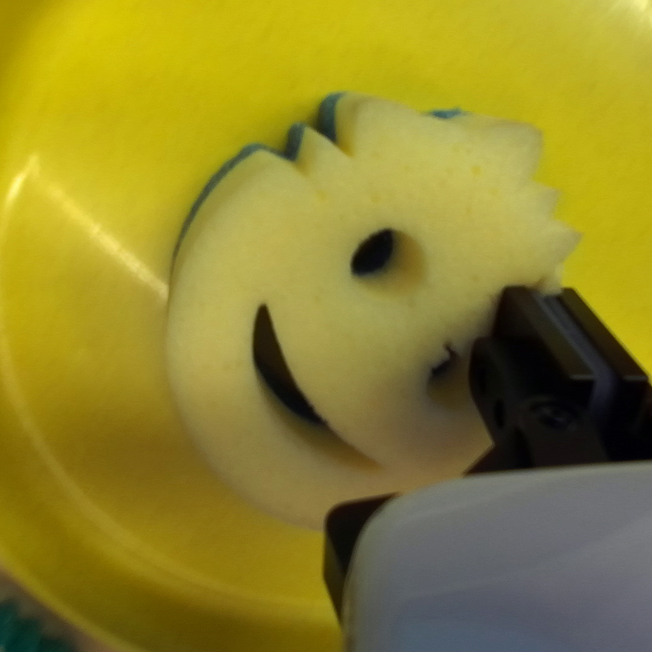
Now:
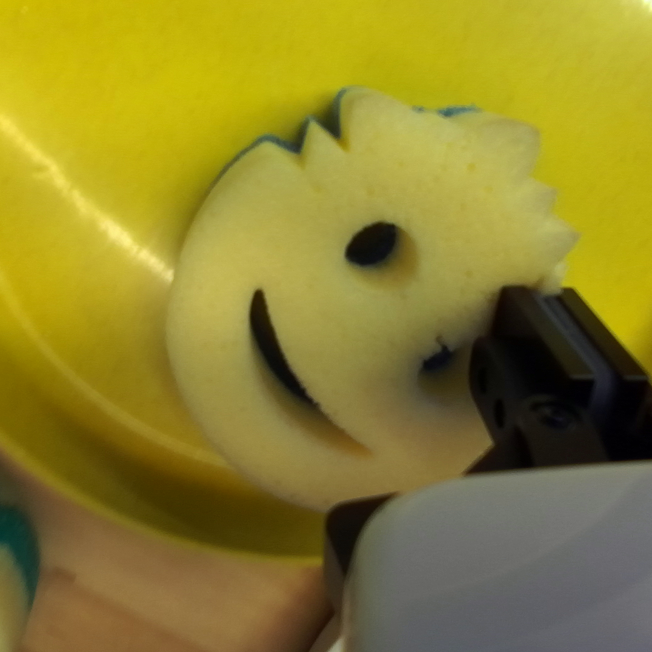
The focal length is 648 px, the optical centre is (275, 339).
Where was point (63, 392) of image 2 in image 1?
[105, 540]
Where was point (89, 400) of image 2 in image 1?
[128, 545]
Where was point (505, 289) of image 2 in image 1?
on the gripper
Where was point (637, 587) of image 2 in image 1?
on the gripper
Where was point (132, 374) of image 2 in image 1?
[167, 520]
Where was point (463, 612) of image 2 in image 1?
on the gripper
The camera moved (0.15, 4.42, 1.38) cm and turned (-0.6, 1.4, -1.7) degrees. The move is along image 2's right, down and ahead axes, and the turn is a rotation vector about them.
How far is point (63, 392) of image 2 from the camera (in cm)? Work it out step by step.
In image 1: (105, 540)
Lens distortion: small
Without the rotation = (105, 540) rotated by (0.6, -1.4, 1.7) degrees = (83, 529)
Shift in y = 529 - 392 = 137 px
Pixels from centre = 529 - 339 = 190 px
Depth = (focal length * move down - pixels from centre * move ahead) / shift = (648 * 4.42 - 190 * 1.38) / 137 = (2864.16 - 262.2) / 137 = 2601.96 / 137 = 19.0 cm
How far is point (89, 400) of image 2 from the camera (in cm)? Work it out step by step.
In image 1: (128, 545)
Lens distortion: small
Without the rotation = (128, 545) rotated by (0.6, -1.4, 1.7) degrees = (106, 534)
Shift in y = 534 - 400 = 134 px
Pixels from centre = 534 - 339 = 195 px
Depth = (focal length * move down - pixels from centre * move ahead) / shift = (648 * 4.42 - 195 * 1.38) / 134 = (2864.16 - 269.1) / 134 = 2595.06 / 134 = 19.4 cm
